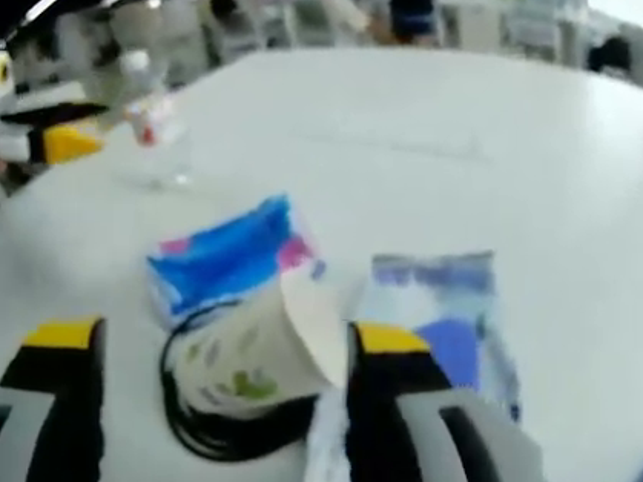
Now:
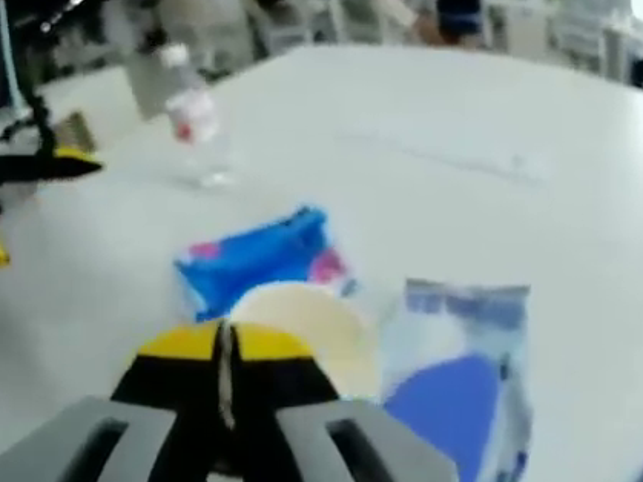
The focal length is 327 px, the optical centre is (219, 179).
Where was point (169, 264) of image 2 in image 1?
[139, 261]
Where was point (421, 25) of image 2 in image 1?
[374, 27]
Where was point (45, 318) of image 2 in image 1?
[20, 325]
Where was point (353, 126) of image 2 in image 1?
[310, 123]
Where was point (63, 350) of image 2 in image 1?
hidden
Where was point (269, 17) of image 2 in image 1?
[223, 26]
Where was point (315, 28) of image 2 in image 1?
[268, 35]
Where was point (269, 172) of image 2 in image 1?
[230, 170]
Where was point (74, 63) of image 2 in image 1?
[28, 81]
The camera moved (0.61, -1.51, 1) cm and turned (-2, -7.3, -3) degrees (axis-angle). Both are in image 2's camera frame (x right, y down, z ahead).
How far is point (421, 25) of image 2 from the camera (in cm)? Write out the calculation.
In image 1: (374, 27)
Lens distortion: too large to triangulate
Depth ≈ 189.6 cm
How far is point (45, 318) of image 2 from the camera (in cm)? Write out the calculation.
In image 1: (20, 325)
Lens distortion: too large to triangulate
Depth ≈ 28.2 cm
